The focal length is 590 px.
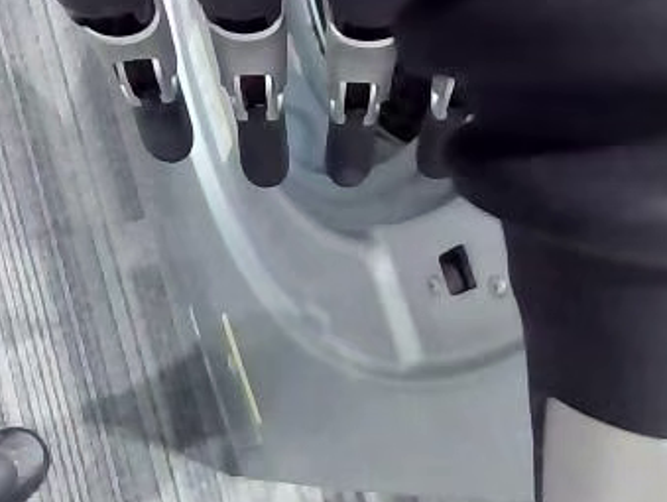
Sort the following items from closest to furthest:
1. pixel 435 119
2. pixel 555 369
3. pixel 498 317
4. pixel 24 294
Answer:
pixel 555 369 → pixel 435 119 → pixel 498 317 → pixel 24 294

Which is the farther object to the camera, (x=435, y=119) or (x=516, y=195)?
(x=435, y=119)

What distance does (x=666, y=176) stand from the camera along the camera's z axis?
0.160ft

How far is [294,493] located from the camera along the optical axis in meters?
0.614

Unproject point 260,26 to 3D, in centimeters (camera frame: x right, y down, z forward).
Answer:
(-1.7, -5.2, 13.9)

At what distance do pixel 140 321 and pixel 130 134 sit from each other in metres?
0.206

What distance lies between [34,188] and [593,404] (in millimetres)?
645

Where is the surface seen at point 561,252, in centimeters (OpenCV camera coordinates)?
(2.4, 0.0, 6.0)

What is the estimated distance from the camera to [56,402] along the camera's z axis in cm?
57.1

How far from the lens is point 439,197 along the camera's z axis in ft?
0.763

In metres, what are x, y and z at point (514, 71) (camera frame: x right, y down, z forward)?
(0.016, -0.016, 0.052)

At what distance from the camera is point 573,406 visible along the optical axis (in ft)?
0.228

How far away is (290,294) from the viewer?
1.296 ft

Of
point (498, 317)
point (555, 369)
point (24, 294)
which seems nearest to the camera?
point (555, 369)

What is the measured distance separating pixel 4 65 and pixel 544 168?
71.1cm

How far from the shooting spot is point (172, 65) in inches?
5.89

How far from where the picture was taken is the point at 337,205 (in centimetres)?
31.4

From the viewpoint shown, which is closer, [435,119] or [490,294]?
[435,119]

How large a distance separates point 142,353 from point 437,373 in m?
0.425

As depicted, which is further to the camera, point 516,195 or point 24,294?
point 24,294

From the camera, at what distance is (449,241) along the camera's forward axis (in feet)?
0.759

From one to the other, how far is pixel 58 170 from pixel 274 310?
33.3cm

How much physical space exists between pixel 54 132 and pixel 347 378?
464 millimetres
